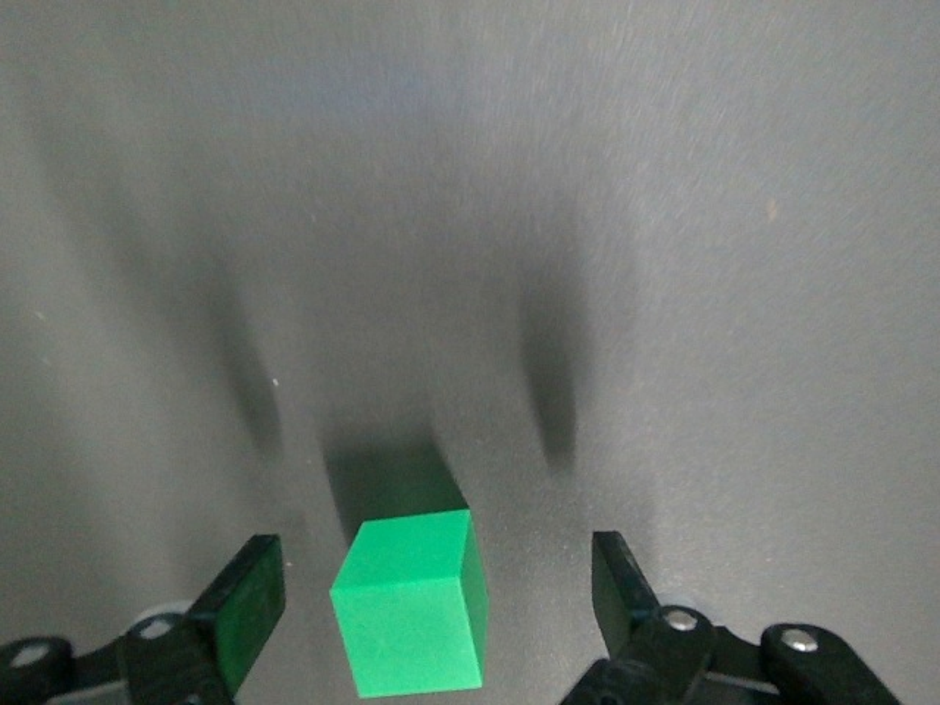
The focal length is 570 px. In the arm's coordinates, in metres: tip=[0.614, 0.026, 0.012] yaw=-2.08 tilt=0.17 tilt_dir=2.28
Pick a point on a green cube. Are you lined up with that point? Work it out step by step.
Green cube: pixel (409, 588)
Where the gripper would land: (438, 574)
Gap right in the picture: about -0.005 m
Gap up in the picture: about 0.007 m (as if seen from straight overhead; perspective puts the point's pixel below the landing spot)
Picture right, in the arm's axes = (cos(yaw), sin(yaw)) = (cos(-2.08), sin(-2.08)) = (-0.487, -0.873)
Picture up, in the arm's axes = (-sin(yaw), cos(yaw)) = (0.873, -0.487)
Move = gap right * picture right + gap up * picture up = -0.005 * (-0.487, -0.873) + 0.007 * (0.873, -0.487) = (0.009, 0.001) m
Goal = tip + move = (0.614, 0.026) + (0.009, 0.001) = (0.623, 0.027) m
Distance to move = sqrt(0.009^2 + 0.001^2) = 0.009 m
Lined up (within 0.02 m)? 0.009 < 0.02, so yes
